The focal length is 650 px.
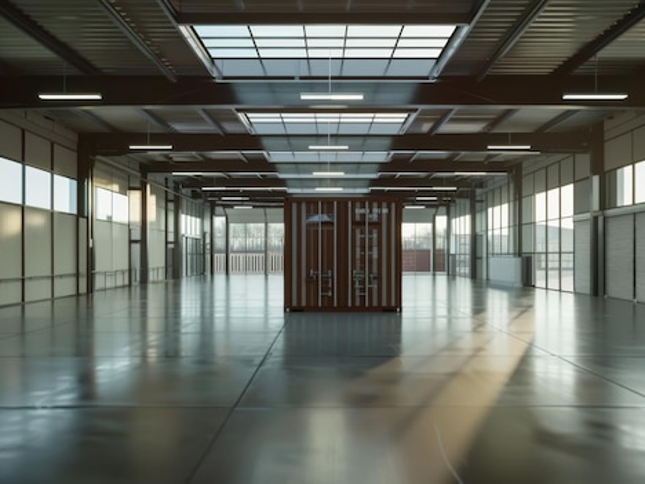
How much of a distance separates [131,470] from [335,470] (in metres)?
1.61

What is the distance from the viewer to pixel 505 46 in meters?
16.2

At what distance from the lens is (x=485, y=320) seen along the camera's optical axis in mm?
16877

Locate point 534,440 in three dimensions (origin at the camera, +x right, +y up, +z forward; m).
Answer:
(1.94, -1.82, 5.92)

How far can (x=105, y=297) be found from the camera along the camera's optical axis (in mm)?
26784

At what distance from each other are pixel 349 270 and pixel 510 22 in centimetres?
870

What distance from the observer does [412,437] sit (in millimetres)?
6023

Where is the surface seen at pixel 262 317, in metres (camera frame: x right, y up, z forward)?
(-1.64, -2.08, 17.74)

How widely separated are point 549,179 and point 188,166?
19749 millimetres

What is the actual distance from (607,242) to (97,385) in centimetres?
2380

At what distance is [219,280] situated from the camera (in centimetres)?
4351

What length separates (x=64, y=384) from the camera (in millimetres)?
8544

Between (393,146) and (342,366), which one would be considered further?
(393,146)

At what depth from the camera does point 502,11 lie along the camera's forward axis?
47.0ft

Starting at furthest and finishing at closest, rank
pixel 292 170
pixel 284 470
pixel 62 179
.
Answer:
pixel 292 170, pixel 62 179, pixel 284 470

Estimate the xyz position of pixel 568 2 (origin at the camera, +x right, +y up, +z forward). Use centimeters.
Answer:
(524, 511, 1373)

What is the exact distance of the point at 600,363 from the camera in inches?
400

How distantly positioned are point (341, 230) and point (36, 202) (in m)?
12.1

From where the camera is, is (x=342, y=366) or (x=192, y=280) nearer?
(x=342, y=366)

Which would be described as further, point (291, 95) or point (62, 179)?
point (62, 179)

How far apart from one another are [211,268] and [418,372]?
171 feet

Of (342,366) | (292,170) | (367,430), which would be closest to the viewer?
(367,430)

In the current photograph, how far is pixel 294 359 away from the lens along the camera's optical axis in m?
10.6
